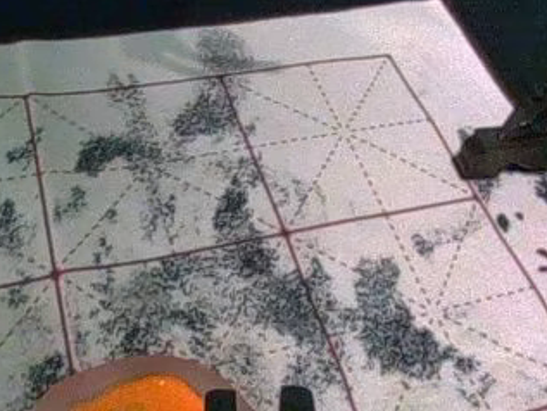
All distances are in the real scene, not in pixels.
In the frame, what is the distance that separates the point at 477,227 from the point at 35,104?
8.41 inches

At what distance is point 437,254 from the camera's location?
1.000 feet

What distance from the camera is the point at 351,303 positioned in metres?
0.283

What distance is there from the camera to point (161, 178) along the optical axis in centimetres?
30.4

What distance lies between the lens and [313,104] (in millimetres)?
347

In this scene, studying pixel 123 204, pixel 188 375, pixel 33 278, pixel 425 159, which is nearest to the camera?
pixel 188 375

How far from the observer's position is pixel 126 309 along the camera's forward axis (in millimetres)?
263

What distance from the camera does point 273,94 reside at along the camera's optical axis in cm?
34.7

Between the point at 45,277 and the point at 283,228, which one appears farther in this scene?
the point at 283,228

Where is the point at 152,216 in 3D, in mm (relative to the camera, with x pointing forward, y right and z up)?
(291, -52, -5)

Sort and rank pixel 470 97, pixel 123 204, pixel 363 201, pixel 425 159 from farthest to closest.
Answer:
pixel 470 97 → pixel 425 159 → pixel 363 201 → pixel 123 204

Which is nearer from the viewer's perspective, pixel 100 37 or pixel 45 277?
pixel 45 277

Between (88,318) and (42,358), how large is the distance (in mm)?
22

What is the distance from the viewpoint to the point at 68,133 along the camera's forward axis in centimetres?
30.9

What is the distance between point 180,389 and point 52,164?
0.401 feet

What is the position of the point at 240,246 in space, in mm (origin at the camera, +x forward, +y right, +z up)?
(290, -14, -17)

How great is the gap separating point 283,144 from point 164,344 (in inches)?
4.62

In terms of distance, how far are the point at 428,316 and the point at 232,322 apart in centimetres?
8.2

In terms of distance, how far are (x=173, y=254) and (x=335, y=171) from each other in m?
0.090

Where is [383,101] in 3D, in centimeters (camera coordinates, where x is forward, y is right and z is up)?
(35.7, 5.7, 5.4)

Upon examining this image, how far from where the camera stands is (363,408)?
0.844ft

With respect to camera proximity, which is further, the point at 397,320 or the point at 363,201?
the point at 363,201

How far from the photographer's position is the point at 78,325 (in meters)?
0.256
